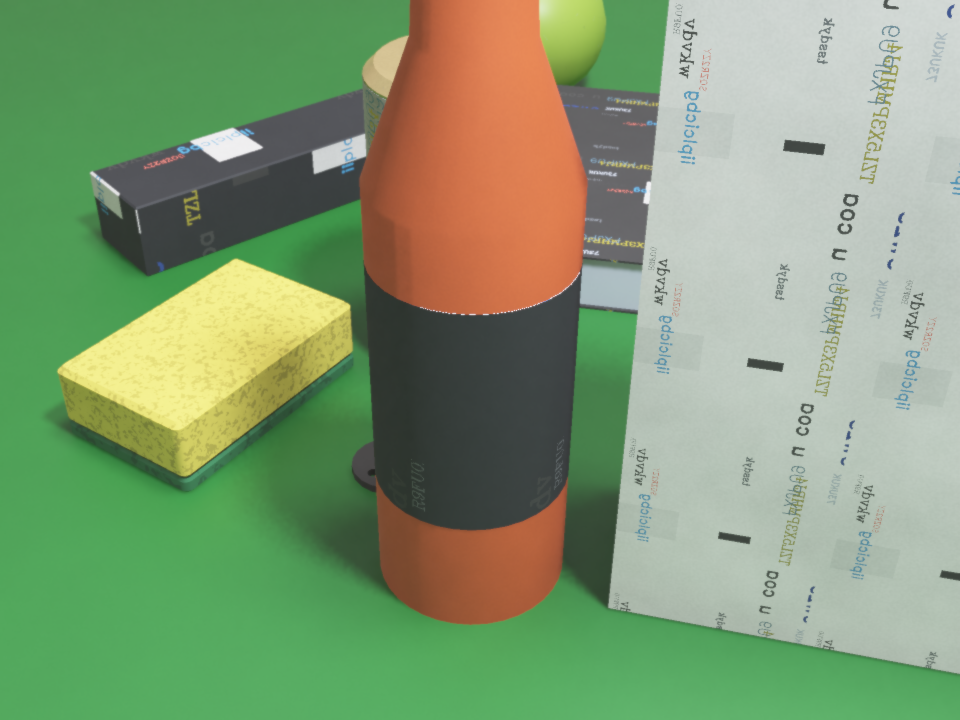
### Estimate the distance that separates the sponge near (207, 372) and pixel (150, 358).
Approximately 0.9 inches

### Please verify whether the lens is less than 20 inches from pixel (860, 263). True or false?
True

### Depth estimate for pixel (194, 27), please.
Approximately 31.0 inches

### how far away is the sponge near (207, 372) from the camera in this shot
Approximately 17.0 inches

